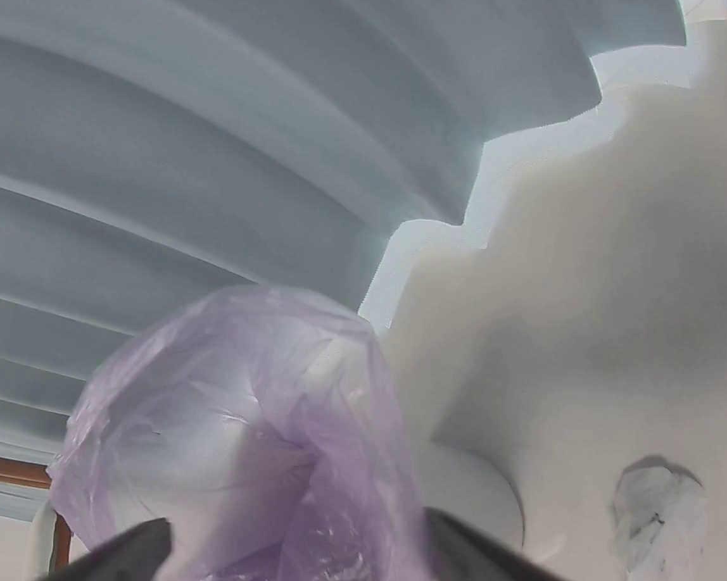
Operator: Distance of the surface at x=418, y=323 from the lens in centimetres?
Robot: 45.6 cm
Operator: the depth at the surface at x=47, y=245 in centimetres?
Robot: 32.5 cm
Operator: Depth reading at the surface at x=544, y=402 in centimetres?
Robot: 31.3 cm
